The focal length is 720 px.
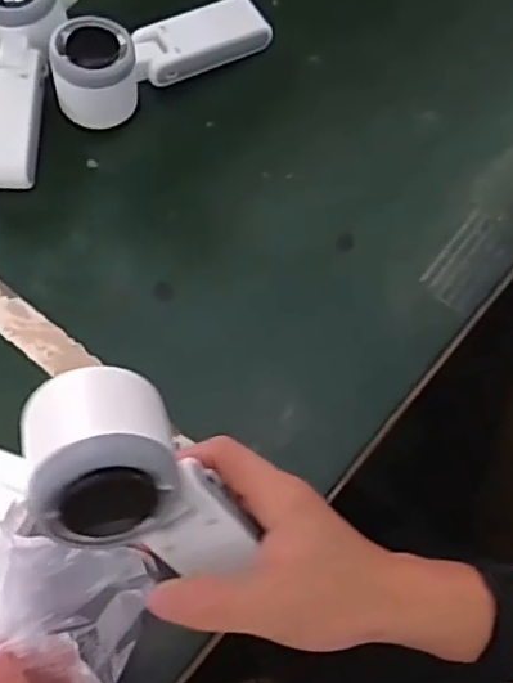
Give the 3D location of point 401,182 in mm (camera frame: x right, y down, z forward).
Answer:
(104, -113, 520)

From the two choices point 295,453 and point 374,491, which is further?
point 374,491

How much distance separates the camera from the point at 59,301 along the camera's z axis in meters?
0.49

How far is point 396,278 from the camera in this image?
1.645 ft

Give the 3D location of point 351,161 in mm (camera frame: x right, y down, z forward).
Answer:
(70, -131, 533)

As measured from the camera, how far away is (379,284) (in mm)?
502

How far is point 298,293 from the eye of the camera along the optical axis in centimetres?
49.9

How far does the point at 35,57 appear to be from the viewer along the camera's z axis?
0.53 metres

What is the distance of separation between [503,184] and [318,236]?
0.14 m

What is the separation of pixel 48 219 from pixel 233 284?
5.61 inches

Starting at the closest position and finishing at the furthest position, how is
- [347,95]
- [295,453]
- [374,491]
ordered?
[295,453]
[347,95]
[374,491]

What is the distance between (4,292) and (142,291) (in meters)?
0.09

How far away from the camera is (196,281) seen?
0.50 meters

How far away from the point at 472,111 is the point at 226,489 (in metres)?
0.36

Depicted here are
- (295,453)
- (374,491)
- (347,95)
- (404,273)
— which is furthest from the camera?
(374,491)

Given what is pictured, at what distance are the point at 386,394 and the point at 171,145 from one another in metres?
0.24

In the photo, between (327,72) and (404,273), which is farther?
(327,72)

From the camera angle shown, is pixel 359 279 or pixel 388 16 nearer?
pixel 359 279

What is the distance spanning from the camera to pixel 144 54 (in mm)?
537

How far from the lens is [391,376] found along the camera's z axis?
470mm

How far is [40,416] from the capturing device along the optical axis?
0.29m

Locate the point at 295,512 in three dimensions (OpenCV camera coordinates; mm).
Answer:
(18, 81, 332)

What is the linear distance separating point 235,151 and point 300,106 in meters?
0.06
